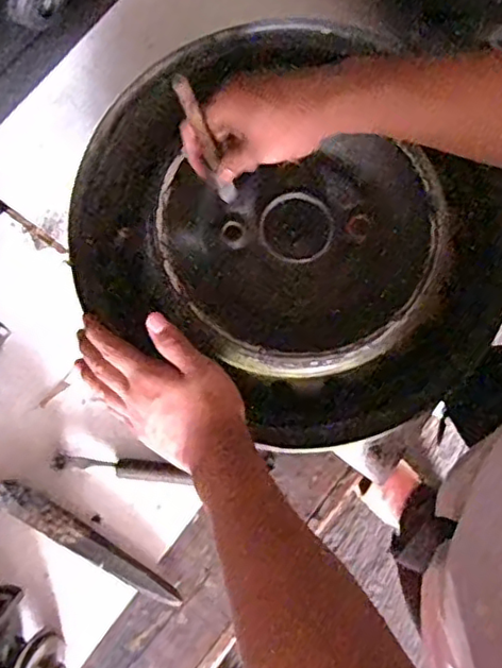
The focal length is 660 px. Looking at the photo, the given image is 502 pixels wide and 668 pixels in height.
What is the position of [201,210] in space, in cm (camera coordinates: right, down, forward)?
(-4.2, -11.0, 57.6)

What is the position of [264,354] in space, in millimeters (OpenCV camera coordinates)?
(13, 15, 550)

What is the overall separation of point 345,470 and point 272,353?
20.8 cm

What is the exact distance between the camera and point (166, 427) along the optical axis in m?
0.505

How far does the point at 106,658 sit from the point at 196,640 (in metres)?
0.085

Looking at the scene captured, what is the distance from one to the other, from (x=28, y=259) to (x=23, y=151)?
0.401 feet

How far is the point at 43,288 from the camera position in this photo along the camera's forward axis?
0.724m

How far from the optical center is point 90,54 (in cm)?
73.3

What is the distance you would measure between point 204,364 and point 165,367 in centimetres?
2.9

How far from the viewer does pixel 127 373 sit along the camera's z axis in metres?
0.518

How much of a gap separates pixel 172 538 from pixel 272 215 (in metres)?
0.341

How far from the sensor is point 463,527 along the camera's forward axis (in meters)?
0.408

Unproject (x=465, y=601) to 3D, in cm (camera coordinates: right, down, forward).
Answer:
(11.9, 14.6, 36.5)

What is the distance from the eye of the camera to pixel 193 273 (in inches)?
22.55

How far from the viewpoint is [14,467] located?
2.262ft

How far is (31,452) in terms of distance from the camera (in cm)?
69.2

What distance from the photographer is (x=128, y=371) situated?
518mm
